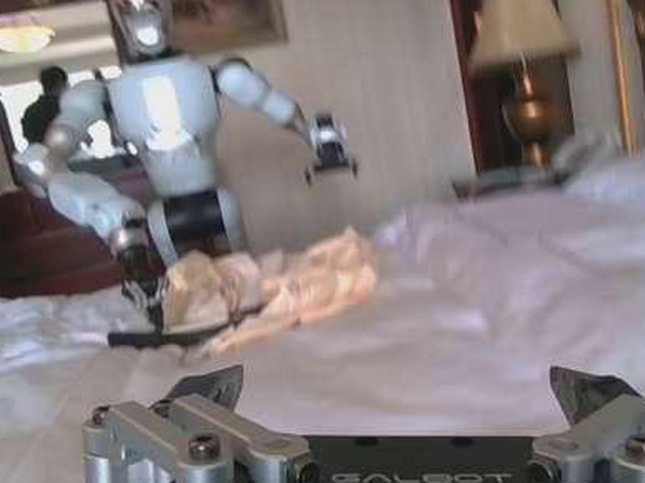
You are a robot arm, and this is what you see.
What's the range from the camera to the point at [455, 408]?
The distance from the camera to the point at [455, 408] is 717 millimetres.
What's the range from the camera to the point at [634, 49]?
The distance from the camera to the point at [634, 49] is 2150 millimetres.
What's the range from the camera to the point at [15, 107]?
The distance from the camera to the point at [15, 107] is 3428 millimetres.
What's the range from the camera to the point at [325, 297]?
The distance from the camera to the point at [325, 297] is 1230 millimetres.
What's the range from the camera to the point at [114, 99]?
The distance from the camera to the point at [114, 99] is 1848 millimetres.
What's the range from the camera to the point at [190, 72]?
The distance from the camera to the point at [190, 72] is 1849 millimetres.
